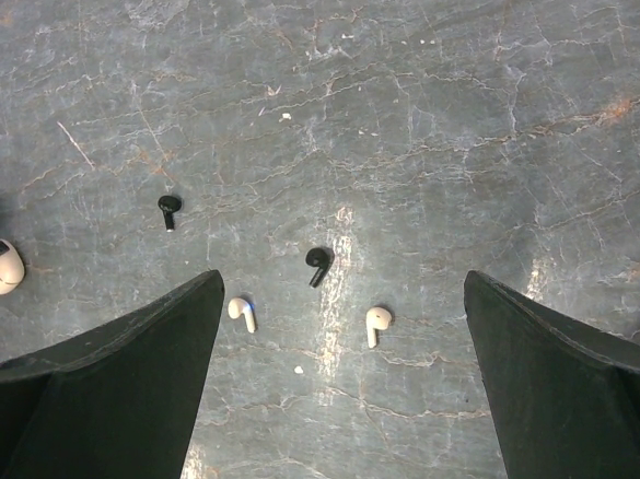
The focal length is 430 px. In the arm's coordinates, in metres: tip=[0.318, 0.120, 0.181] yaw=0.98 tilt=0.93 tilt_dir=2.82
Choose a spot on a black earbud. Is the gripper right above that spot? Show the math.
Black earbud: pixel (169, 203)
Spot straight below the gripper: (423, 253)
Offset right in the image ≈ -0.218 m
Offset up in the image ≈ 0.041 m
Image right, in the arm's axes = (cos(yaw), sin(yaw)) = (cos(0.98), sin(0.98)) = (0.557, 0.830)
Image up, in the arm's axes = (-sin(yaw), cos(yaw)) = (-0.830, 0.557)
Move = offset right × image right + offset up × image up = -0.218 × (0.557, 0.830) + 0.041 × (-0.830, 0.557) = (-0.155, -0.158) m
Goal = tip + move = (0.318, 0.120) + (-0.155, -0.158) = (0.163, -0.038) m
Length of the move = √((-0.155)² + (-0.158)²) = 0.221 m
Lined up (within 0.02 m)? 0.221 ≥ 0.02, so no
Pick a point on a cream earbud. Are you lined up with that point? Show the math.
Cream earbud: pixel (239, 307)
Spot straight below the gripper: (423, 253)
Offset right in the image ≈ -0.150 m
Offset up in the image ≈ -0.046 m
Image right, in the arm's axes = (cos(yaw), sin(yaw)) = (cos(0.98), sin(0.98)) = (0.557, 0.830)
Image up, in the arm's axes = (-sin(yaw), cos(yaw)) = (-0.830, 0.557)
Move = offset right × image right + offset up × image up = -0.150 × (0.557, 0.830) + (-0.046) × (-0.830, 0.557) = (-0.045, -0.150) m
Goal = tip + move = (0.318, 0.120) + (-0.045, -0.150) = (0.273, -0.030) m
Length of the move = √((-0.045)² + (-0.150)²) = 0.157 m
Lined up (within 0.02 m)? 0.157 ≥ 0.02, so no
